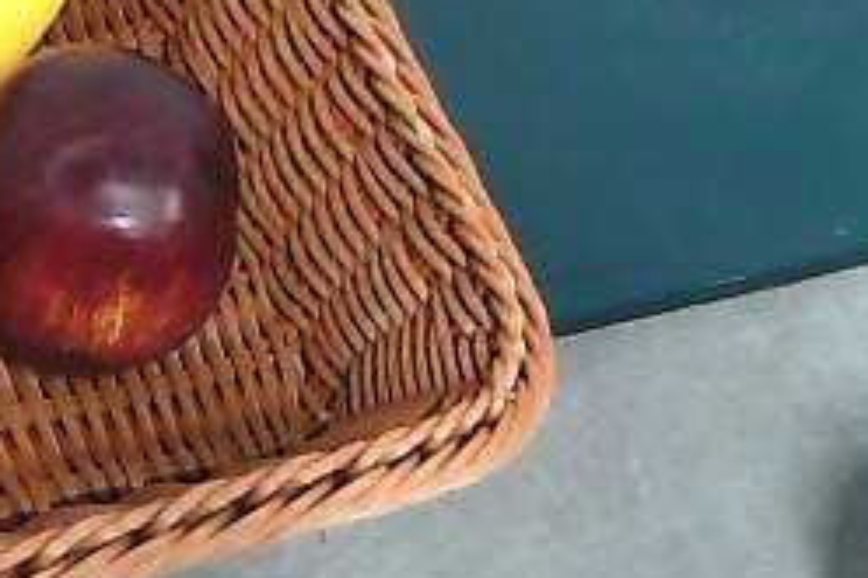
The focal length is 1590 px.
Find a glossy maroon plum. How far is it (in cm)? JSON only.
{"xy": [78, 232], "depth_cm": 30.5}
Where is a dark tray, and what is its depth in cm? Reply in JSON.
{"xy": [747, 50], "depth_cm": 48.9}
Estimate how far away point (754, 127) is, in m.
0.476
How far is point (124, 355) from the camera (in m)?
0.329
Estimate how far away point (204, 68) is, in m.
0.387
